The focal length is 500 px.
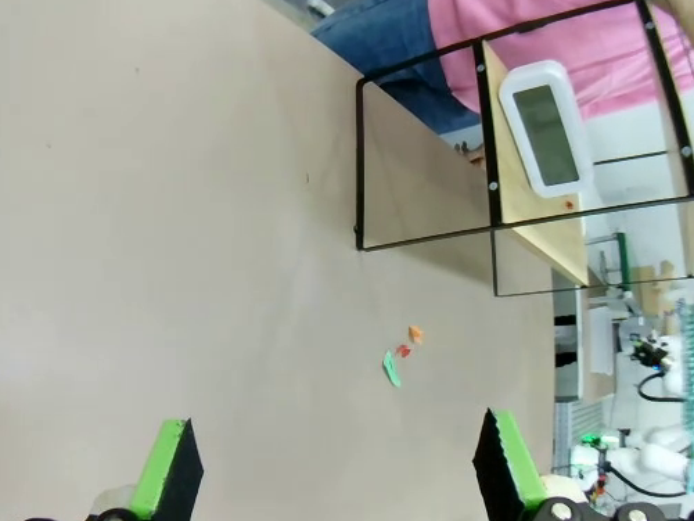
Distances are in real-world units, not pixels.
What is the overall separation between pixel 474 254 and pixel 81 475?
68.3 centimetres

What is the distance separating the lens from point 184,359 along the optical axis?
319mm

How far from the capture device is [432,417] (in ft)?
1.95

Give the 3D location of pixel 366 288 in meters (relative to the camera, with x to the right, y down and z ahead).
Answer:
(0.020, 0.029, 0.514)

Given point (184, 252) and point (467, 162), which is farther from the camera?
point (467, 162)

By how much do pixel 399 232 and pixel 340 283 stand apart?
0.14 metres

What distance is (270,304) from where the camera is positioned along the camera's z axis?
0.40m

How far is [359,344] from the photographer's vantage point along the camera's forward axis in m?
0.49

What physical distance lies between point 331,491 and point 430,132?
512 millimetres

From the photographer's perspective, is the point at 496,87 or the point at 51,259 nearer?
the point at 51,259

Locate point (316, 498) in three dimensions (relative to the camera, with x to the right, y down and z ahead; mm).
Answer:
(-26, 206, 401)

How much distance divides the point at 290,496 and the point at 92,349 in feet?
0.68

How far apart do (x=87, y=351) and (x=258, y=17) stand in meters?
0.34

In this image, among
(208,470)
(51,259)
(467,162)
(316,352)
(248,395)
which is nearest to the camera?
(51,259)

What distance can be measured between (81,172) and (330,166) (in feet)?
0.87

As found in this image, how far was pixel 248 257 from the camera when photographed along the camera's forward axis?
1.260ft

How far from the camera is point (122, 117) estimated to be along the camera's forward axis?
0.30 metres

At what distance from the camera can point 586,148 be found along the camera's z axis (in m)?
0.47

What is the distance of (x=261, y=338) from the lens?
38.1cm

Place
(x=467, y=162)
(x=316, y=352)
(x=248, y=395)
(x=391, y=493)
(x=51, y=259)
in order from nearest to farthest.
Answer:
(x=51, y=259)
(x=248, y=395)
(x=316, y=352)
(x=391, y=493)
(x=467, y=162)

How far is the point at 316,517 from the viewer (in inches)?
15.61

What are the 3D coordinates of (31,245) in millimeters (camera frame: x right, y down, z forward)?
(-177, -12, 243)

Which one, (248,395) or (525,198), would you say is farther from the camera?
(525,198)
